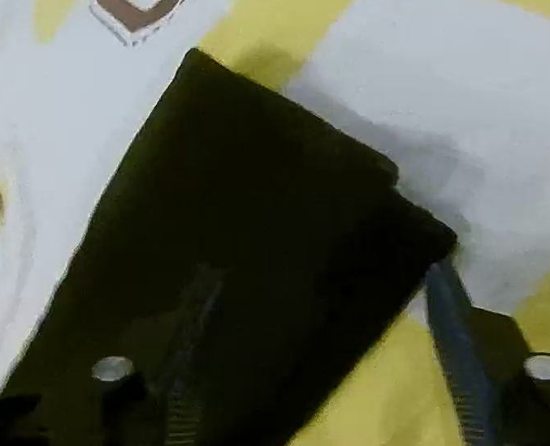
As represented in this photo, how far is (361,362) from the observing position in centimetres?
13.9

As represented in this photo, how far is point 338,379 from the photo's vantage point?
0.142m

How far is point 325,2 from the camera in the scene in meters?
0.200

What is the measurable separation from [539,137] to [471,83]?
0.101 ft

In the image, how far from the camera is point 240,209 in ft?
0.595

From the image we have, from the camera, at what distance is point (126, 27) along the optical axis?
0.336 metres

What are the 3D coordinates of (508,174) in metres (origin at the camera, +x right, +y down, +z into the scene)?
(0.064, -0.012, 0.126)

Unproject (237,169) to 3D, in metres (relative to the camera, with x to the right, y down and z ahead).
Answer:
(-0.014, -0.020, 0.186)

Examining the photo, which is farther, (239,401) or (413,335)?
(239,401)

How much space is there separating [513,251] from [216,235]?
10.7cm

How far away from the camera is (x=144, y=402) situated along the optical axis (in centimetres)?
7.7

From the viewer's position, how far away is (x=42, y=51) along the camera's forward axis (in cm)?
48.1

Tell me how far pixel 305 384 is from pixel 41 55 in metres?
0.482

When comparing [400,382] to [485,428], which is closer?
[485,428]

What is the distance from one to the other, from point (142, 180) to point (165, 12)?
145mm

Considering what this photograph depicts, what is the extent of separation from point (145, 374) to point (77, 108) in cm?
30.9

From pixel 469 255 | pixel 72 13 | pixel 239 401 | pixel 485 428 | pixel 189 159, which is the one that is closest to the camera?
pixel 485 428

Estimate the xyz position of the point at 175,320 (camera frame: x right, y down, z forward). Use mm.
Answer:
(-20, 20, 96)

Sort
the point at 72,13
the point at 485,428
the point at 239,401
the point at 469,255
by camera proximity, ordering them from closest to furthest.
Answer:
the point at 485,428, the point at 469,255, the point at 239,401, the point at 72,13

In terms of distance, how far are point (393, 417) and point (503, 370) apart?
0.060 m

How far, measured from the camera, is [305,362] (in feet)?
0.491

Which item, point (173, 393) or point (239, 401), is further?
point (239, 401)

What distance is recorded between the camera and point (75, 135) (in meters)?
0.326
